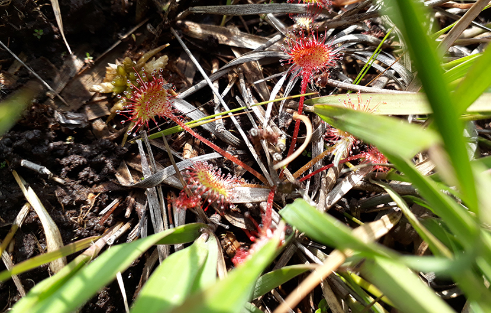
Input: Check the length of the sunlit grass blade located at (218, 114).
Output: approximately 39mm
Input: Which is the closer of the two, the sunlit grass blade located at (218, 114) or the long grass leaf located at (326, 228)?
Output: the long grass leaf
